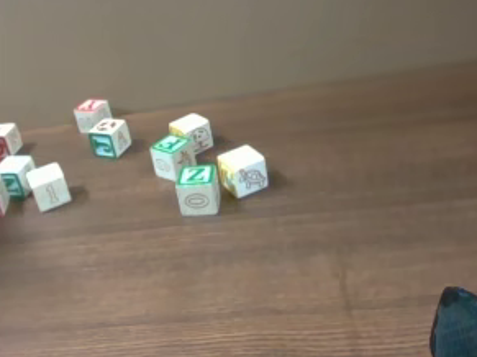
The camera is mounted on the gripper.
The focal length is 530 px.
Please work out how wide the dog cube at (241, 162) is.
~38 mm

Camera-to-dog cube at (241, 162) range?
~439 mm

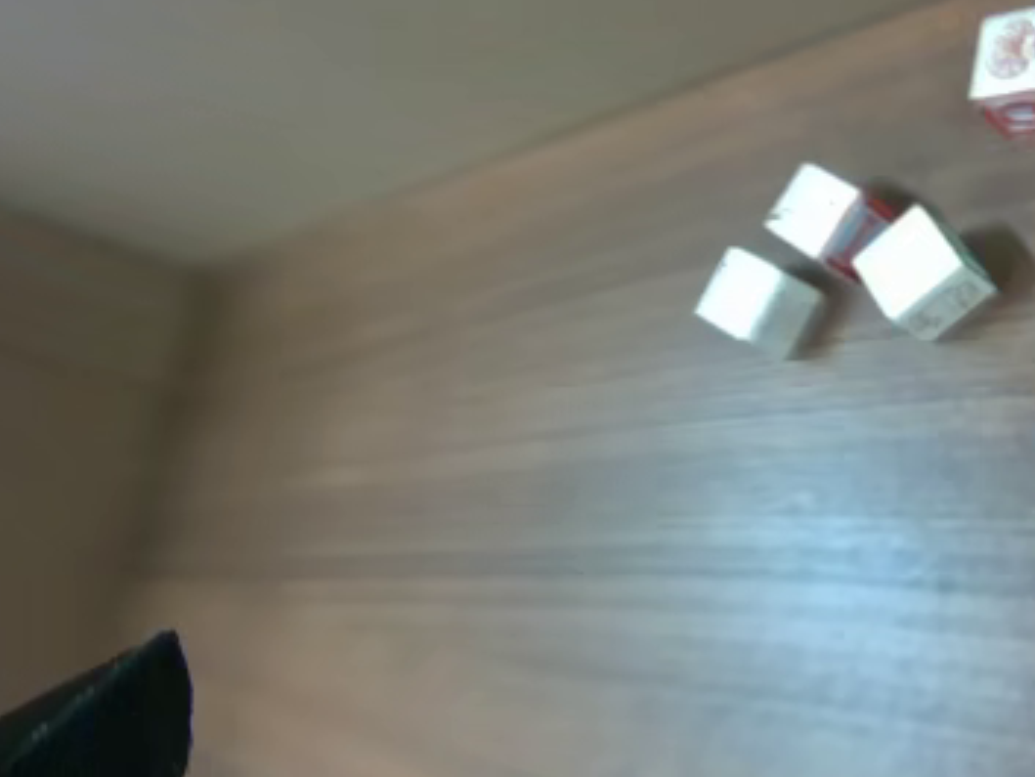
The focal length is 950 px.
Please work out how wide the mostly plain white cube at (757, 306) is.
~29 mm

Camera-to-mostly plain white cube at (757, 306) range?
~360 mm

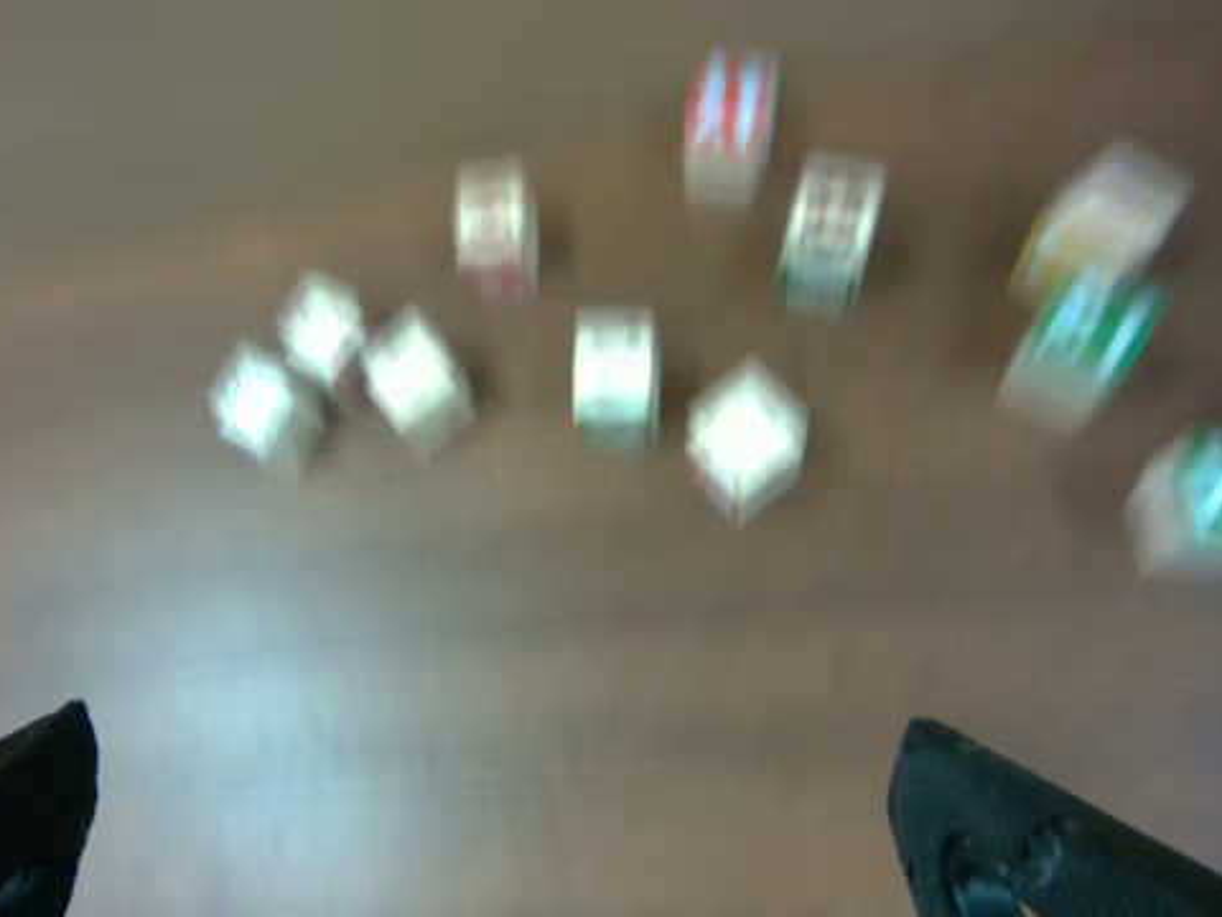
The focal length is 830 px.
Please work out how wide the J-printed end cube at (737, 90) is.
~36 mm

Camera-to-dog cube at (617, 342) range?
~316 mm

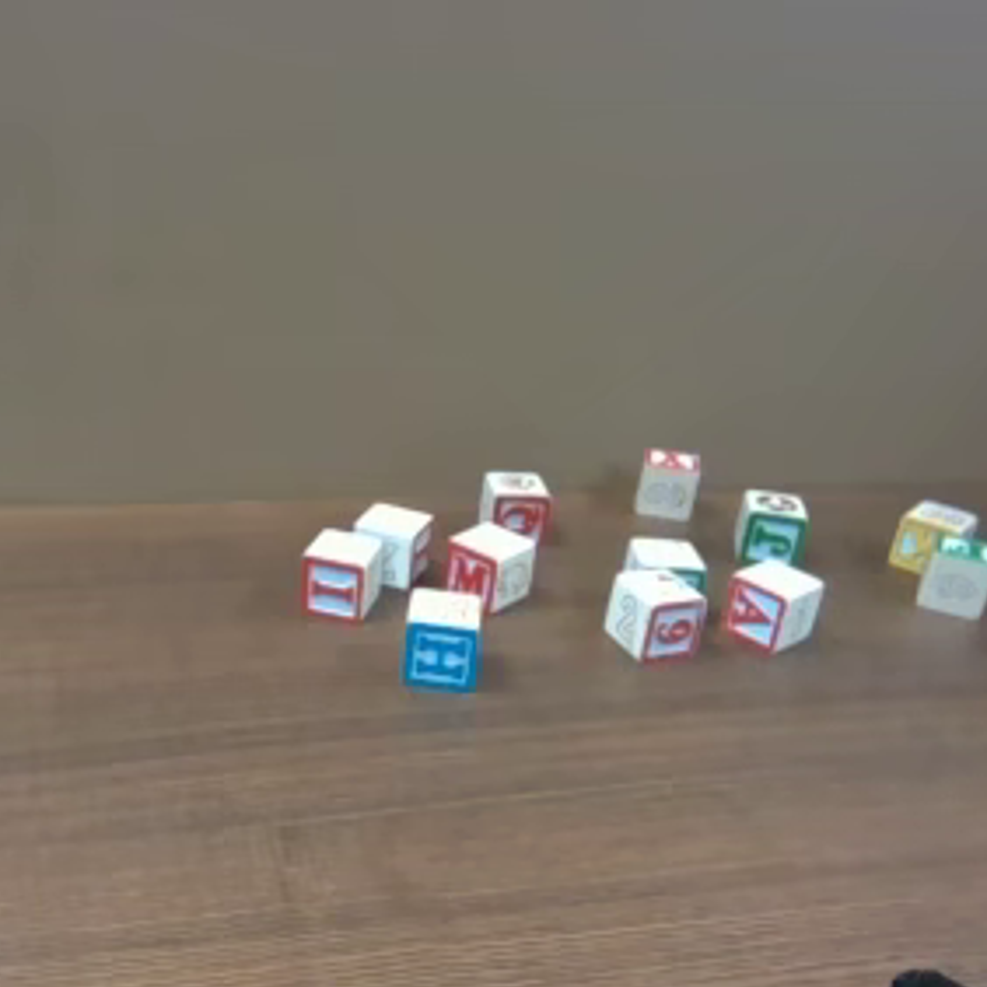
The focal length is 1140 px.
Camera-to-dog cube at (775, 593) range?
~505 mm

